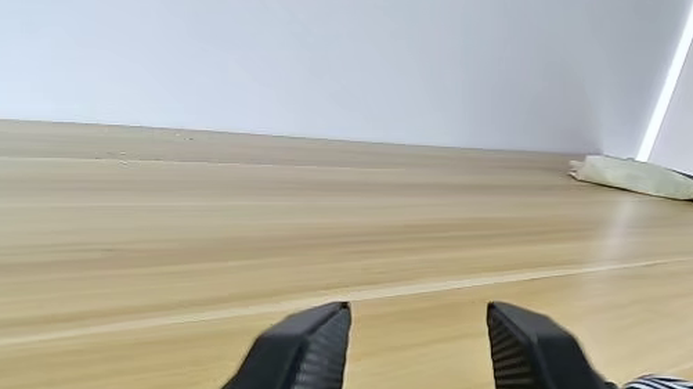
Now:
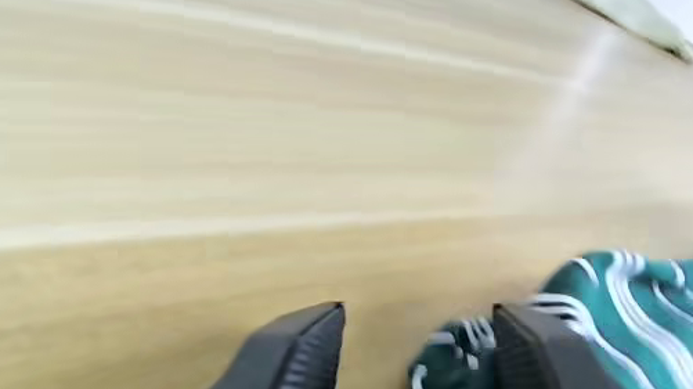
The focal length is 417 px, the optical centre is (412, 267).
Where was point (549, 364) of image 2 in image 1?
on the gripper
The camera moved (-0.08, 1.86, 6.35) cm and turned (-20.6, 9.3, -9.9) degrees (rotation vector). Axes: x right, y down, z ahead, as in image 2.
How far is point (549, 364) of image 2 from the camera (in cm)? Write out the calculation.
Same point in image 1: it moves with the camera, so can't triangulate
Depth by eye ≈ 7.0 cm
